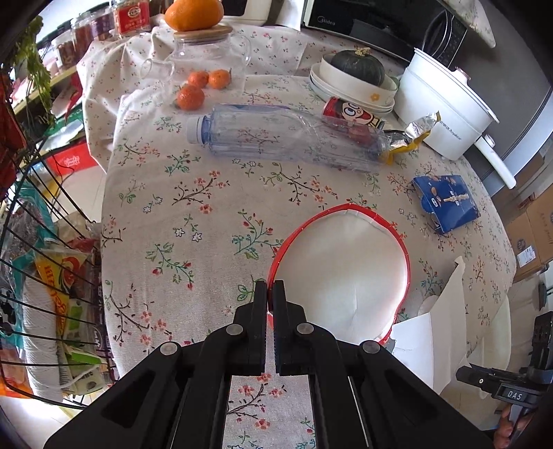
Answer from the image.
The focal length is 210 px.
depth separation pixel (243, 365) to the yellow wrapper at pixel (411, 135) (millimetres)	161
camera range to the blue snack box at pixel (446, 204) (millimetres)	226
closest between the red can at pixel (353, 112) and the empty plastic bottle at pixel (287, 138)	empty plastic bottle
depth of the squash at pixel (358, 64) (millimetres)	249
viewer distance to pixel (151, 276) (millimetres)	161
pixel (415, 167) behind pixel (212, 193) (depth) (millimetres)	81
